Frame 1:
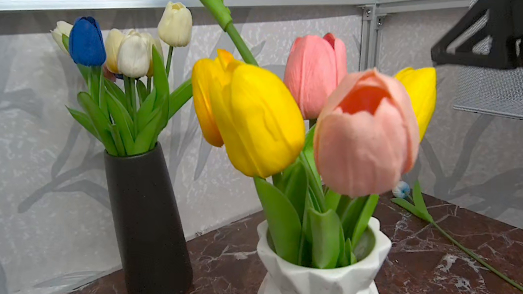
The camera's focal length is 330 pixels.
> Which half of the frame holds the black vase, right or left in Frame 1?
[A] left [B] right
A
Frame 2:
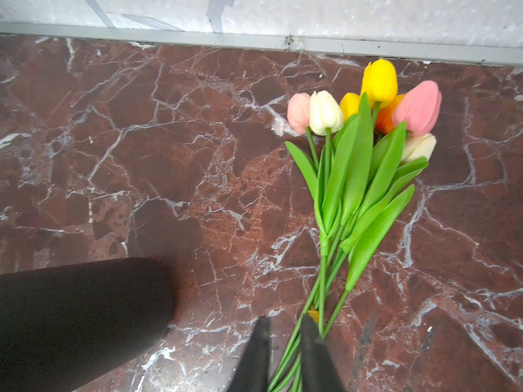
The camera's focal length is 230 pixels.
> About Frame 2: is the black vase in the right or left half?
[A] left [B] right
A
